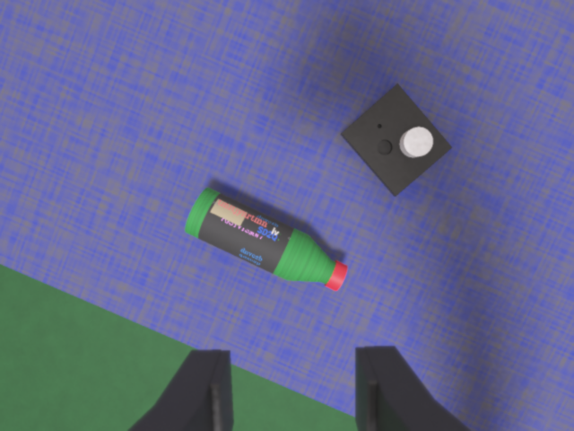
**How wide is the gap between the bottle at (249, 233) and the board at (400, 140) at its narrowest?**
0.093 m

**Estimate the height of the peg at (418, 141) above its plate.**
0.016 m

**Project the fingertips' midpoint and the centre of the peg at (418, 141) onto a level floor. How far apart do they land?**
0.162 m

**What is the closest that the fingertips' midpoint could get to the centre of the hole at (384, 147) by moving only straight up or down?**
0.136 m

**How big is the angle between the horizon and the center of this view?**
85°

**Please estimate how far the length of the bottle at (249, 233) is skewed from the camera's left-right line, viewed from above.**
25°

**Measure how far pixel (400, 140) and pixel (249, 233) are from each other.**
0.190 m

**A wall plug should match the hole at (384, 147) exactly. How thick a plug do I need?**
0.017 m

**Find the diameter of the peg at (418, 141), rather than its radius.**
0.030 m

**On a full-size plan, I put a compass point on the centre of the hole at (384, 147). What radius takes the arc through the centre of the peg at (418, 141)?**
0.031 m

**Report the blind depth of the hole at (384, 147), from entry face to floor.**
0.007 m

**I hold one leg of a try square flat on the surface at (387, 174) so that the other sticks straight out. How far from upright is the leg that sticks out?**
0°

